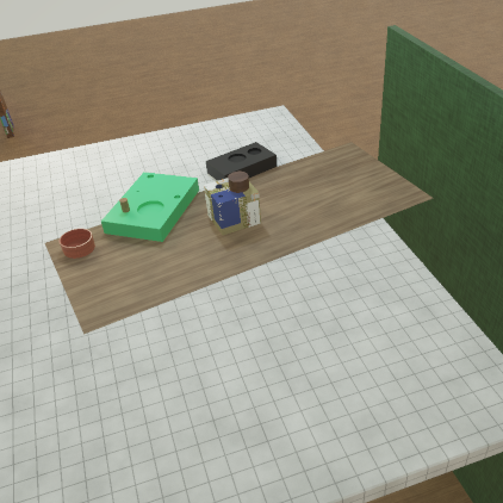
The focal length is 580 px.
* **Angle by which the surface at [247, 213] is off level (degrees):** 90
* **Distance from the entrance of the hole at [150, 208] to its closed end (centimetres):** 0.7
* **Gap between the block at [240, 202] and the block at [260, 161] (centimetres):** 7.2
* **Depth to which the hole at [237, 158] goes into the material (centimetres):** 0.5
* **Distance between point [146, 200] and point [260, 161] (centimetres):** 23.9
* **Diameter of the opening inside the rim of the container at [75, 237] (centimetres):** 5.1
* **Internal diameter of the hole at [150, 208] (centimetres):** 4.8
